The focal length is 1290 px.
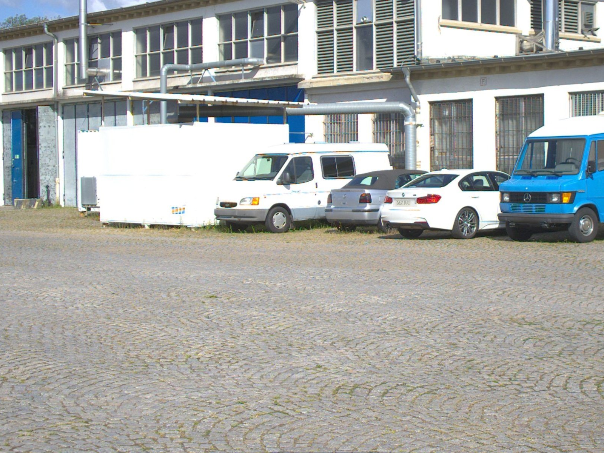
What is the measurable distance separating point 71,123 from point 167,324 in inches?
1591

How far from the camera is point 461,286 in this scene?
1595 centimetres

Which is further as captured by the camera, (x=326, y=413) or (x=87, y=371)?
(x=87, y=371)

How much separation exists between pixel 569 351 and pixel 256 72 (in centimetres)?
3224

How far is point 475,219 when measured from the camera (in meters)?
26.1

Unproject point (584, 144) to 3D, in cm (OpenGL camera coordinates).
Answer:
(581, 168, -2649)

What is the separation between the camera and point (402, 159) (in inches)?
1284

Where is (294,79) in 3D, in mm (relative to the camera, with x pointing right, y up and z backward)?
(-239, 4619, -40804)

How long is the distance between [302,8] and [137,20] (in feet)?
29.9

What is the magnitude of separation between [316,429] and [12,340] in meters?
4.17

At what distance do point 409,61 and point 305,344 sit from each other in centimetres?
2691

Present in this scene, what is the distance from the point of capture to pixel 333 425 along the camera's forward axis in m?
8.15

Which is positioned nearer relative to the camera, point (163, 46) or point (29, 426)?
point (29, 426)

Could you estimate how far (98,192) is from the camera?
41.3m

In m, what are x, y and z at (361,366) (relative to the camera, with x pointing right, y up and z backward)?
(0.46, -1.09, -10.16)

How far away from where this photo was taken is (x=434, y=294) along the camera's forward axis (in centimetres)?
1497

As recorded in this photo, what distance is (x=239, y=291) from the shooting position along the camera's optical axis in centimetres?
1529

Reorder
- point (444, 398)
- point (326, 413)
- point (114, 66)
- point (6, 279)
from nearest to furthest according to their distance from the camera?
point (326, 413)
point (444, 398)
point (6, 279)
point (114, 66)

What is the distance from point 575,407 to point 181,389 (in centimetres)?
277

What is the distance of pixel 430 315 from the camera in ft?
43.2

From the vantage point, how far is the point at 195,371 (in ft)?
32.6

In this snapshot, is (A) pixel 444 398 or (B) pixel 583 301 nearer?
(A) pixel 444 398

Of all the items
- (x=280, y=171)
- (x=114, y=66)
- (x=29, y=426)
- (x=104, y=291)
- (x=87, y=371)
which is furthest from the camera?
(x=114, y=66)
